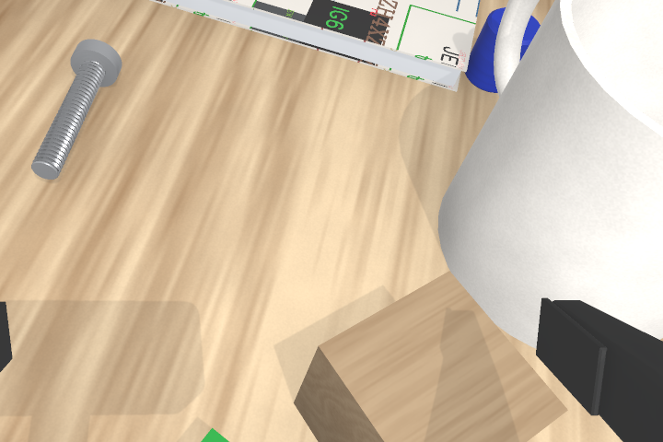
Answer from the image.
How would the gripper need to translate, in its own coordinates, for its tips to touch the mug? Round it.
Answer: 3 inches to the right, 1 inch up and 2 inches forward, relative to the hand.
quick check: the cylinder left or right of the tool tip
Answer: That's right.
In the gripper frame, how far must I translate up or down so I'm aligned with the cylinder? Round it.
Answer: Offset is 2 inches up.
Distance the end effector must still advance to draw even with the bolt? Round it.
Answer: 4 inches in the pointing direction.
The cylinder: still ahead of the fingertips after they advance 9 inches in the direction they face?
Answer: no
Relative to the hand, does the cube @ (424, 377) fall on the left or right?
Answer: Should be right.
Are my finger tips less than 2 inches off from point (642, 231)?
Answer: no
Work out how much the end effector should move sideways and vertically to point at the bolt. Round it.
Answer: Move the gripper 3 inches to the left and 1 inch up.
